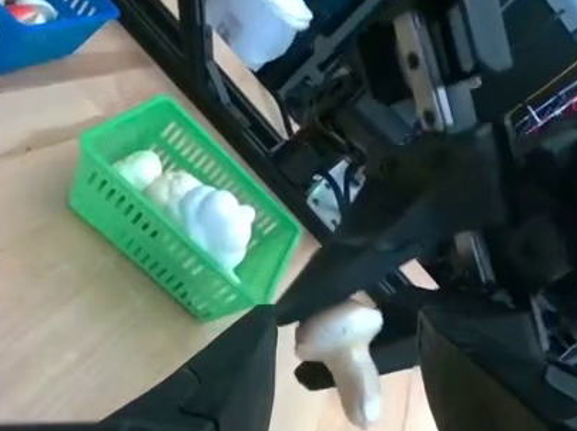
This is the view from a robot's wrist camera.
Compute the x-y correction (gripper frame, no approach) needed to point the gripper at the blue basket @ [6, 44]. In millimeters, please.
Left 203 millimeters; up 73 millimeters.

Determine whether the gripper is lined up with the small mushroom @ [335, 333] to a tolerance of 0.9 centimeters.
Nope.

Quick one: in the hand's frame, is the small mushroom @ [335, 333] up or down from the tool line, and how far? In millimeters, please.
Down 21 millimeters.

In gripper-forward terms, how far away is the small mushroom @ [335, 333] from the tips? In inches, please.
About 1.2 inches.

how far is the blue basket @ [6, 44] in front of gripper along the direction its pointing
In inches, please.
About 9.0 inches.

